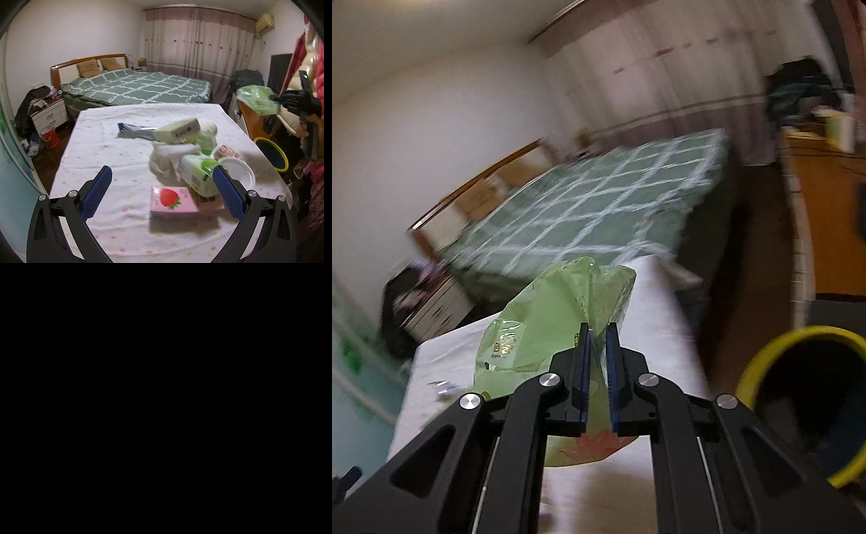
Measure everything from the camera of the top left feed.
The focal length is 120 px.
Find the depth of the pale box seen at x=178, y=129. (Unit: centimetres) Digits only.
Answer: 25.1
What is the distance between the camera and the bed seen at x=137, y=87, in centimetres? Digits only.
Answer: 144.9
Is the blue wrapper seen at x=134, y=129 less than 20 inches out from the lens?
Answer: yes
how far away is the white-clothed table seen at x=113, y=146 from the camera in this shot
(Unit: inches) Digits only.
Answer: 12.7
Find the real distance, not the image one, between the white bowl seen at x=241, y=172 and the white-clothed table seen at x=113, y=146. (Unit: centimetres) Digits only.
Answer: 32.5
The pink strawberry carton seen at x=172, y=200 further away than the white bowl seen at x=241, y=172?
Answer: no
